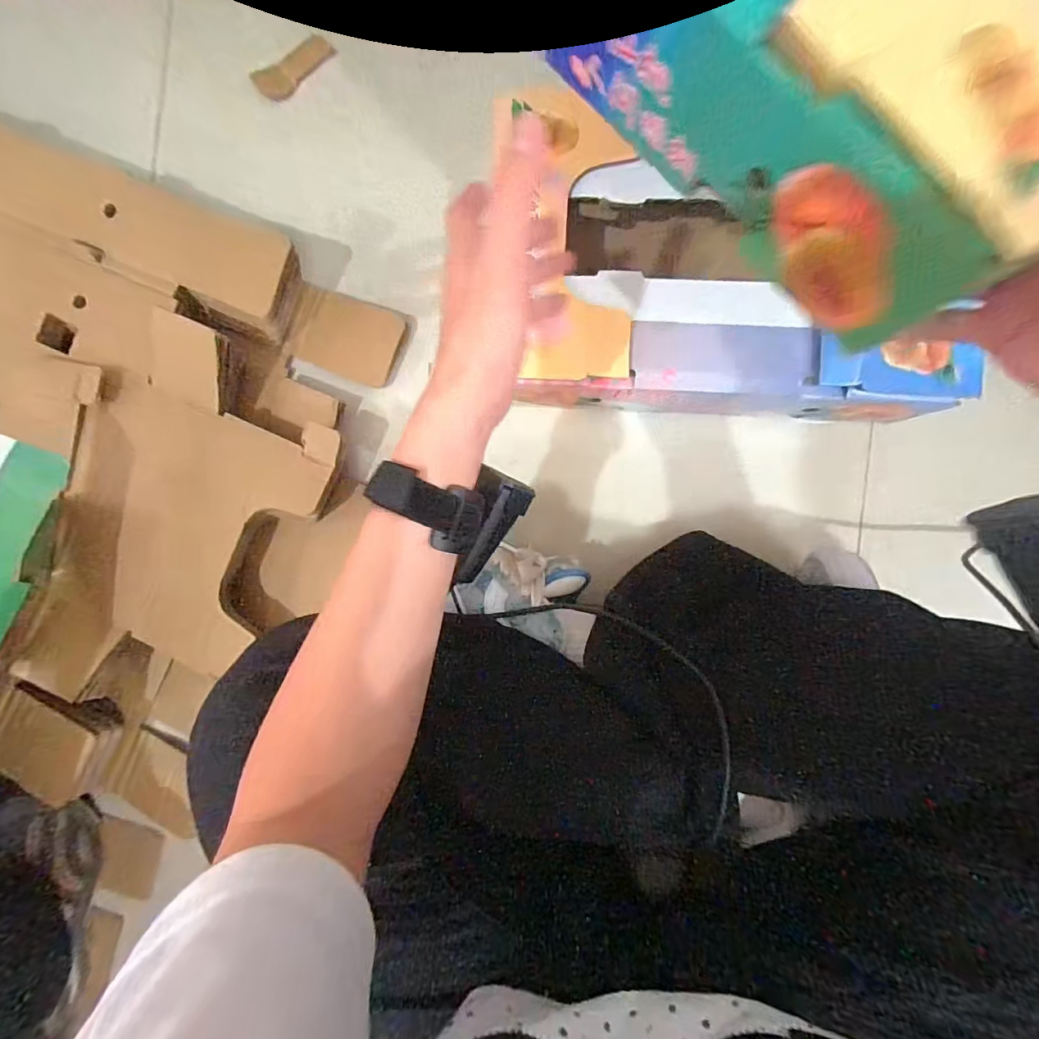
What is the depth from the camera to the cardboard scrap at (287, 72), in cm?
53.0
